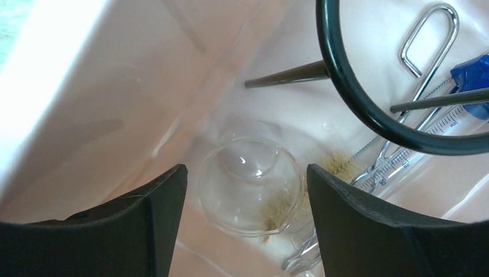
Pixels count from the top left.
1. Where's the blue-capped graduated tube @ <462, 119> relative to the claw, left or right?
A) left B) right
B) right
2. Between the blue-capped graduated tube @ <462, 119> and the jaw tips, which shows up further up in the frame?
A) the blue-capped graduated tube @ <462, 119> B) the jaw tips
A) the blue-capped graduated tube @ <462, 119>
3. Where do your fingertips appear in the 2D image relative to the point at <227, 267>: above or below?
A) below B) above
B) above
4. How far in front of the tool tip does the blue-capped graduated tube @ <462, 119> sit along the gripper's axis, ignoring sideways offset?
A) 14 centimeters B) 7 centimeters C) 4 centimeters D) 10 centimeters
C) 4 centimeters
